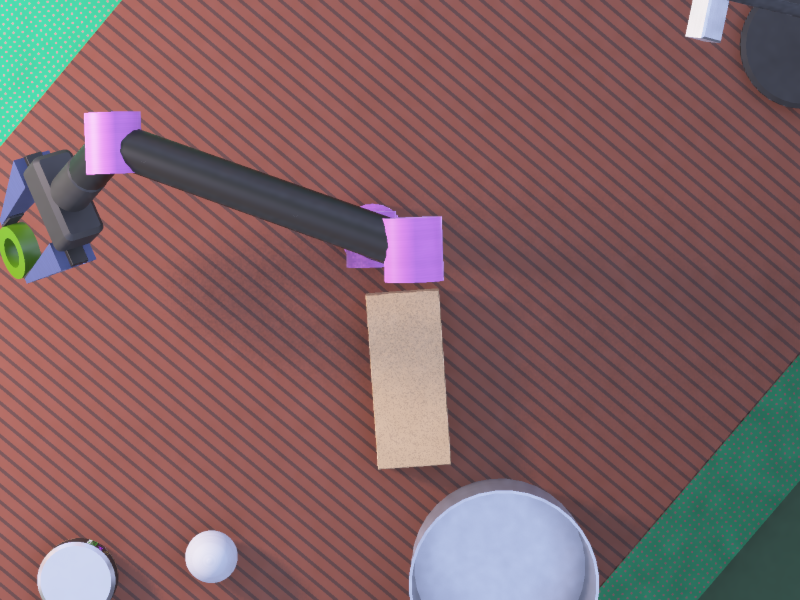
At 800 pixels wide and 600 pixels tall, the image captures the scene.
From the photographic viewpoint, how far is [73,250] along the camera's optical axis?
2285mm

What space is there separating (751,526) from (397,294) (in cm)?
90.5

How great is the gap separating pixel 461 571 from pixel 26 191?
0.65 m

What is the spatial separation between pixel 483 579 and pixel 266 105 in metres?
0.57

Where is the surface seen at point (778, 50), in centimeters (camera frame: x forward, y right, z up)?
(250.7, 40.7, 26.9)

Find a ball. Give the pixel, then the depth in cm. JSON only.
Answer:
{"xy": [211, 556], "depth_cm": 250.1}

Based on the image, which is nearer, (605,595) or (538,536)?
(538,536)

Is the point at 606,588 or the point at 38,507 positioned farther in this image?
the point at 606,588

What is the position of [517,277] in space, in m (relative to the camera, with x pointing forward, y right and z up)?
(2.540, 0.128, 0.025)

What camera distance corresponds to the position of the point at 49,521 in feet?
8.39

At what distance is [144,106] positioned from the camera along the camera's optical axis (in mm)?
2530

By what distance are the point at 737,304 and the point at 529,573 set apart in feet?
1.22

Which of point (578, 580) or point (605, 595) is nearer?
point (578, 580)

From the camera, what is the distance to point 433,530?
255.2cm

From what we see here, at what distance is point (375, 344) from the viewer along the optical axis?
250.3cm

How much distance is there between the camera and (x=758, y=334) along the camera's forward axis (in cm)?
254.2

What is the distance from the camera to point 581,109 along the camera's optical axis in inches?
99.56

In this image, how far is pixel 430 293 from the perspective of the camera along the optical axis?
2.50 metres
